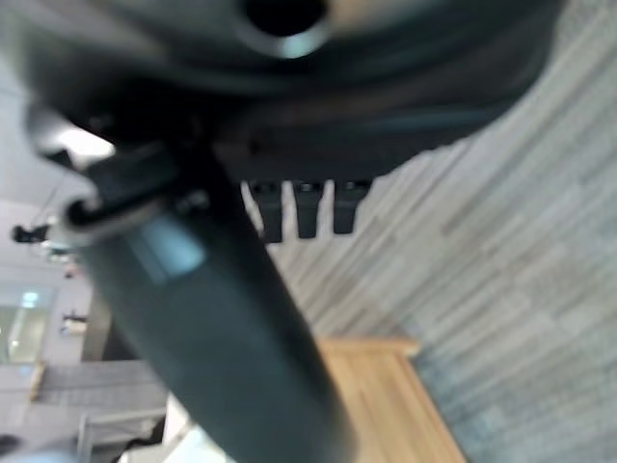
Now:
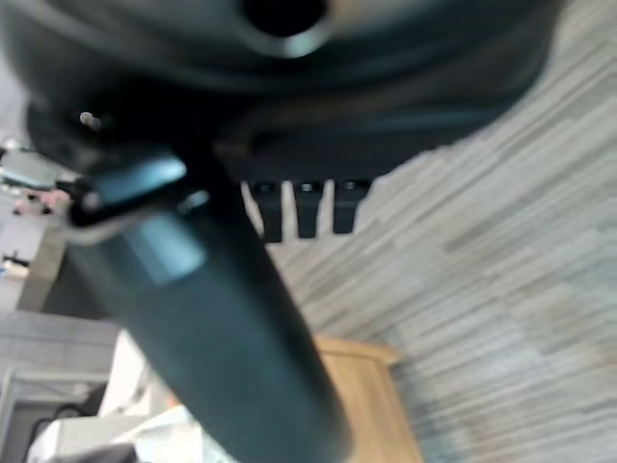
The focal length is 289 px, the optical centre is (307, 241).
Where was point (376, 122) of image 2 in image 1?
on the gripper
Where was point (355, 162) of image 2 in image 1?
on the gripper
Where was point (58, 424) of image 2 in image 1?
[126, 457]
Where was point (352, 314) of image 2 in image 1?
[370, 312]
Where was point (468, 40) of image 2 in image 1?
on the gripper
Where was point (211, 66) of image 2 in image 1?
on the gripper
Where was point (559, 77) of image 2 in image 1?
hidden
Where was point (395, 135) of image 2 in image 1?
on the gripper
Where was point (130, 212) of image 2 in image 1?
on the gripper
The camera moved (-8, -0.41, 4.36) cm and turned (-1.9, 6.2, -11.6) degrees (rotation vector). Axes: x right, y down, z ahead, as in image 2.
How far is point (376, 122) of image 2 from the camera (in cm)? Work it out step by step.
Match in image 1: it moves with the camera, so can't triangulate
Depth ≈ 5.7 cm
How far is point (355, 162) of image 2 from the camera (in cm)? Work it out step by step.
Match in image 1: it moves with the camera, so can't triangulate
Depth ≈ 7.5 cm
